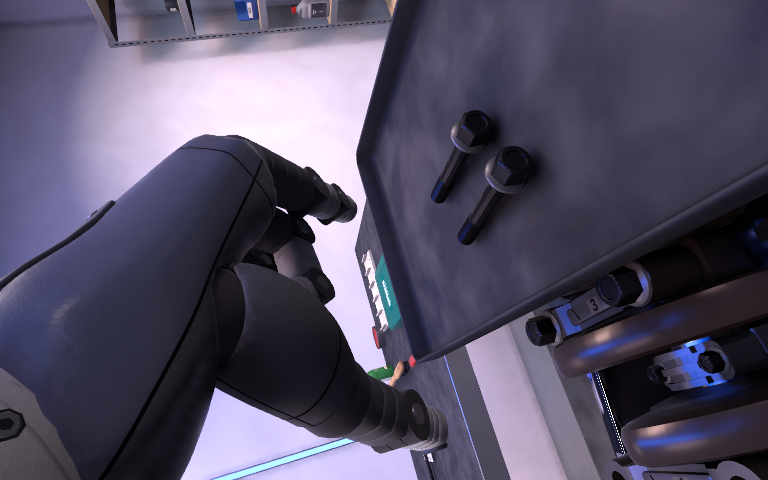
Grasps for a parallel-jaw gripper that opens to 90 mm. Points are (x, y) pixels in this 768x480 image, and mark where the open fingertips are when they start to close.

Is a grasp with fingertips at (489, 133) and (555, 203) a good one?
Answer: No

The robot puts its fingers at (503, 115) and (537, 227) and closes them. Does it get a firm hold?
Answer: Yes

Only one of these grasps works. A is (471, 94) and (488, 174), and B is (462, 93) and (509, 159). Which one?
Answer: A

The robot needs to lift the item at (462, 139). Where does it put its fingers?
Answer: [[468, 104], [497, 160]]

